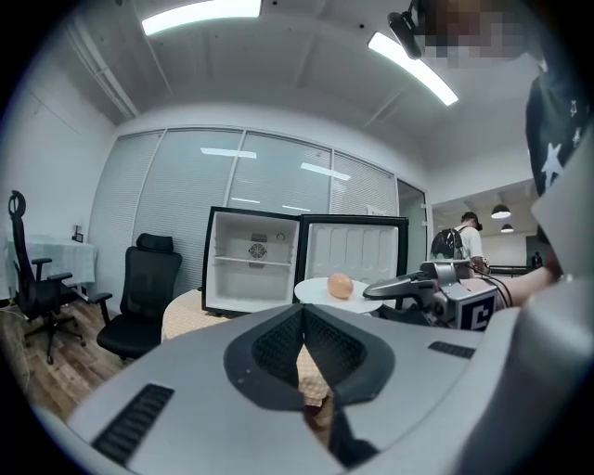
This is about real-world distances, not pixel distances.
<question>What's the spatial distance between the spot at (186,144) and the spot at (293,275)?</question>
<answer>roughly 189.1 cm</answer>
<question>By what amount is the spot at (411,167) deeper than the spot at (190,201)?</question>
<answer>roughly 86.1 cm</answer>
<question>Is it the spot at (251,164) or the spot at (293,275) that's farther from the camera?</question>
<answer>the spot at (251,164)</answer>
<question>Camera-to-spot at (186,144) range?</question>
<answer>roughly 118.8 cm</answer>
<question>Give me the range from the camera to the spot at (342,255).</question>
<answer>roughly 51.2 cm</answer>
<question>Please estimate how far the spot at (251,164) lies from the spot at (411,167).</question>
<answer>roughly 274.3 cm</answer>
